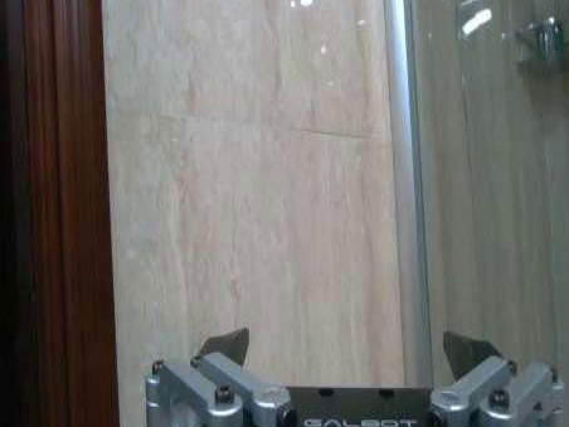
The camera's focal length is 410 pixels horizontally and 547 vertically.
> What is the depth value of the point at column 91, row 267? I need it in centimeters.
Its depth is about 41.7 cm.
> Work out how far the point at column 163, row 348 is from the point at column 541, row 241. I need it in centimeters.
Just about 53.7 cm.
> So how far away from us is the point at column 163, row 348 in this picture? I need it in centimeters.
It's 47.2 cm away.
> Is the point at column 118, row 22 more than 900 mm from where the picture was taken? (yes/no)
No.
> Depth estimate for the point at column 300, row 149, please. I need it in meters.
Estimated at 0.604 m.
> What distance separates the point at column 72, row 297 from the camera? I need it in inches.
16.0 in, roughly.
